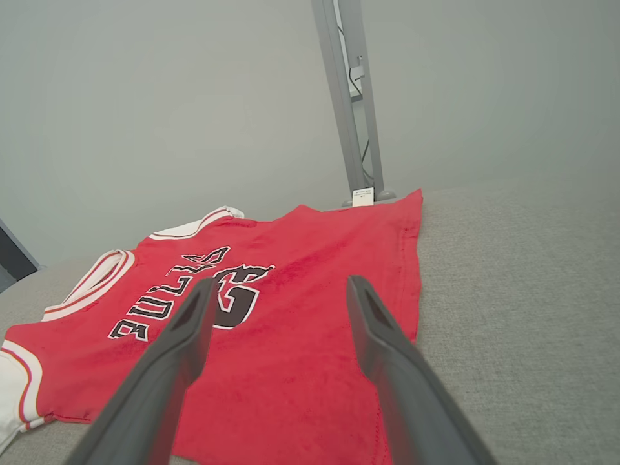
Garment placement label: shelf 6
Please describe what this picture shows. A red garment with white trim and black lettering lies spread on a grey surface in front of a pale grey backdrop and a metal post, with two gripper fingers in the foreground.
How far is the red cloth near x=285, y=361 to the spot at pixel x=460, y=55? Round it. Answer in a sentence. Measured point to point, the red cloth near x=285, y=361 and the spot at pixel x=460, y=55 are 22 in apart.
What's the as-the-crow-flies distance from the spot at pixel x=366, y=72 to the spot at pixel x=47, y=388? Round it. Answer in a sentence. distance from the spot at pixel x=366, y=72 to the spot at pixel x=47, y=388 is roughly 25 in
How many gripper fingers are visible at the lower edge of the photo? Two gripper fingers
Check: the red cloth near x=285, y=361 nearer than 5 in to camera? nope
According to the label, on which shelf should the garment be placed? The garment should be placed on shelf 6.
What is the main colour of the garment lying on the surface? Red
